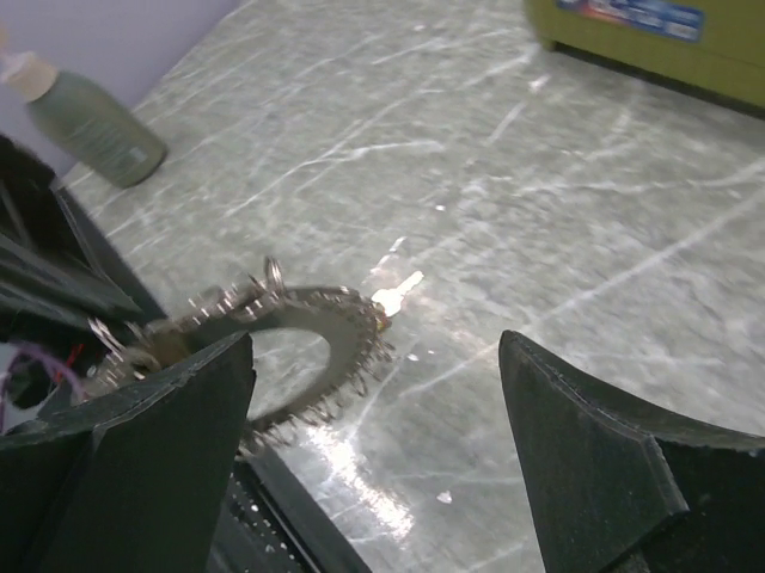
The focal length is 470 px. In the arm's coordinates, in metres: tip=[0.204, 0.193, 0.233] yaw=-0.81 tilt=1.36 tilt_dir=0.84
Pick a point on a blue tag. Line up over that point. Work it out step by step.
Blue tag: pixel (684, 20)
Spot straight below the gripper: (490, 443)
Gap right in the picture ≈ 0.177 m
Gap up in the picture ≈ 0.271 m
Picture right, in the arm's axes = (cos(yaw), sin(yaw)) = (cos(-0.81), sin(-0.81)) = (0.689, -0.724)
Picture up, in the arm's axes = (-sin(yaw), cos(yaw)) = (0.724, 0.689)
Move = gap right · picture right + gap up · picture up = 0.177 · (0.689, -0.724) + 0.271 · (0.724, 0.689) = (0.318, 0.059) m
Goal = tip + move = (0.204, 0.193) + (0.318, 0.059) = (0.522, 0.252) m
Length of the move = √(0.318² + 0.059²) = 0.323 m
Lined up to begin with (within 0.02 m)? 0.323 ≥ 0.02, so no
